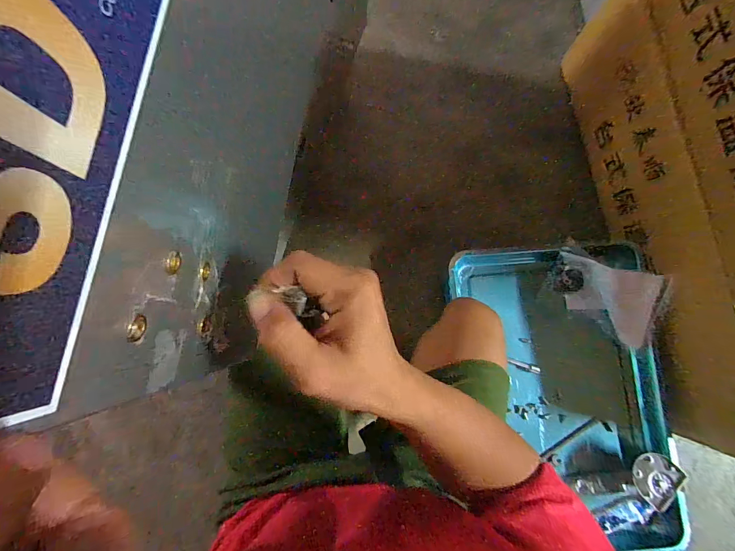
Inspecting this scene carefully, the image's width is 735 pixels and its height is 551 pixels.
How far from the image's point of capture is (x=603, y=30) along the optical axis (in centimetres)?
73.6

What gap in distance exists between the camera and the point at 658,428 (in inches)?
26.99

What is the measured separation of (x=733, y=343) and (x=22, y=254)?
32.36 inches

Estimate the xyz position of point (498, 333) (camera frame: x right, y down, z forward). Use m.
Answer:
(0.215, 0.096, 0.599)

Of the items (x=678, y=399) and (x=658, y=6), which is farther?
(x=678, y=399)

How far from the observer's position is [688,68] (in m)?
0.57

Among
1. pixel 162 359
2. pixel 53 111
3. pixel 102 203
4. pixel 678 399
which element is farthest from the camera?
pixel 678 399

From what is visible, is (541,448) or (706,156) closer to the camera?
(706,156)

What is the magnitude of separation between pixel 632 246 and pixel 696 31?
0.37m

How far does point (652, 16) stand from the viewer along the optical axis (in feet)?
2.05

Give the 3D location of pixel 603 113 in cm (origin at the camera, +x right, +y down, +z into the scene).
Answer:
(49.4, -33.9, 75.9)

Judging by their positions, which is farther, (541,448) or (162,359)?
(541,448)

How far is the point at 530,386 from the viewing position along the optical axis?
28.55 inches

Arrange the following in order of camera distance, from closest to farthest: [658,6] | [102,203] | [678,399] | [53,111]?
[53,111], [102,203], [658,6], [678,399]

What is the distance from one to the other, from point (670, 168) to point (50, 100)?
82.2 cm

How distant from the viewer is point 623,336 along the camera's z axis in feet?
2.38

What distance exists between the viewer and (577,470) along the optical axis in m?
0.69

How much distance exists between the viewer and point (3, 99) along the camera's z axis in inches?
3.55

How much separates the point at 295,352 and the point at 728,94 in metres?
0.70

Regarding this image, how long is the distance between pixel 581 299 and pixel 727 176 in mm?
294

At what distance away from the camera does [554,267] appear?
746 millimetres

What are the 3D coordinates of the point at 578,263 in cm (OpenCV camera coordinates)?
(41.2, -2.4, 70.9)

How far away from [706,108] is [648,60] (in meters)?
0.16
